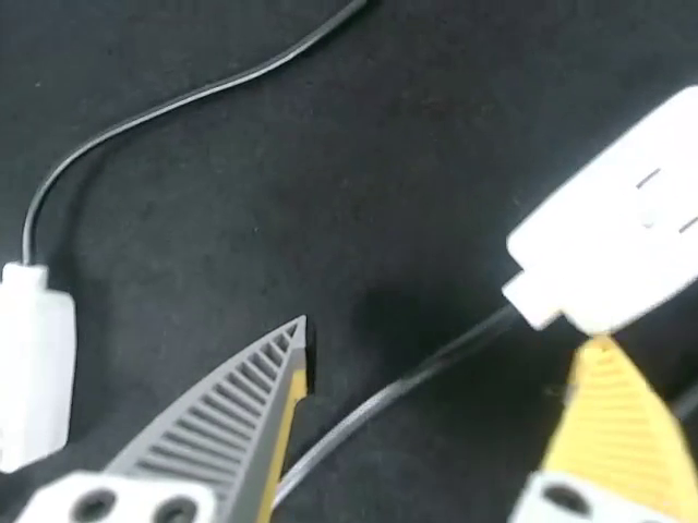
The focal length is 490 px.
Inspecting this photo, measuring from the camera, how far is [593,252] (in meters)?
0.101

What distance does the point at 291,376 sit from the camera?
108 millimetres

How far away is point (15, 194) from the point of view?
150mm

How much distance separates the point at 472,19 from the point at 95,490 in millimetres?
124

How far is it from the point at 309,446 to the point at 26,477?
9.2cm

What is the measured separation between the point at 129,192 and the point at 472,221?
3.74 inches

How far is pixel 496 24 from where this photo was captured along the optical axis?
120 mm

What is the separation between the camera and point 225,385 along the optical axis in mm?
99

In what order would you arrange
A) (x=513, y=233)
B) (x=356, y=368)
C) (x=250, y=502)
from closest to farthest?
(x=250, y=502)
(x=513, y=233)
(x=356, y=368)

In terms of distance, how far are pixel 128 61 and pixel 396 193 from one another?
84mm

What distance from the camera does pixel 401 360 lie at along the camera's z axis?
127 mm

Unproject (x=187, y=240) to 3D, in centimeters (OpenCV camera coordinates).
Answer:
(-4.2, -0.4, 13.9)

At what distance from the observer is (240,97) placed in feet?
0.439

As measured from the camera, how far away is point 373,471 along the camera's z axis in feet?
0.426

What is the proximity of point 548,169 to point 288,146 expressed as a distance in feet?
0.213

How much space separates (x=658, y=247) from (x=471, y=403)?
55 mm

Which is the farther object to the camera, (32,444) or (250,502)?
(32,444)

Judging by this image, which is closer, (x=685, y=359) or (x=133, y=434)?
(x=685, y=359)

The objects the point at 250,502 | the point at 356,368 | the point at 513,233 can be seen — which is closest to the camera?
the point at 250,502

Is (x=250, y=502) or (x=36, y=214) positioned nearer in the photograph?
(x=250, y=502)

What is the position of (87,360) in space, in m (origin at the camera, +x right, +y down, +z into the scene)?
(-0.073, 0.031, 0.147)

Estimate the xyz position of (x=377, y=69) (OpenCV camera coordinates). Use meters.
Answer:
(0.010, -0.047, 0.126)

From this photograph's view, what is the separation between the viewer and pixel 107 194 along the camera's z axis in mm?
143
